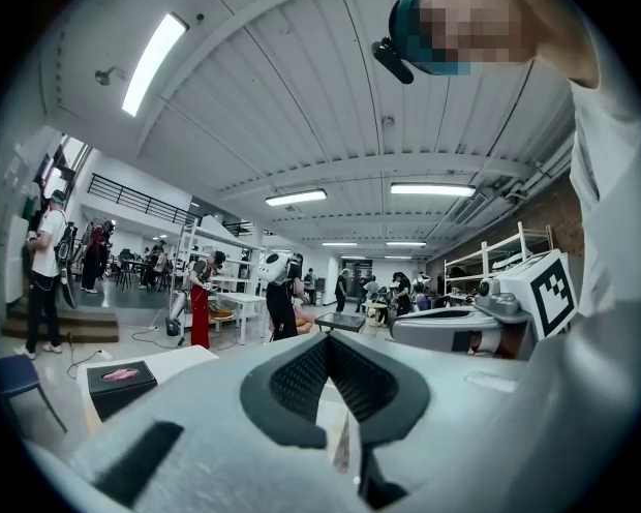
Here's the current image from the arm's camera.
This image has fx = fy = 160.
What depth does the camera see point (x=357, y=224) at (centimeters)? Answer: 422.6
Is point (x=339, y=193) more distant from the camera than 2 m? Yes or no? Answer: Yes
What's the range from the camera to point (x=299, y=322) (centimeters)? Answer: 241.2
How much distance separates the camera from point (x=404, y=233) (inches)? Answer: 175.3
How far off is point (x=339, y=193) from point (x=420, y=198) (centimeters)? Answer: 161.3
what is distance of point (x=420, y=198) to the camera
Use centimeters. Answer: 266.4
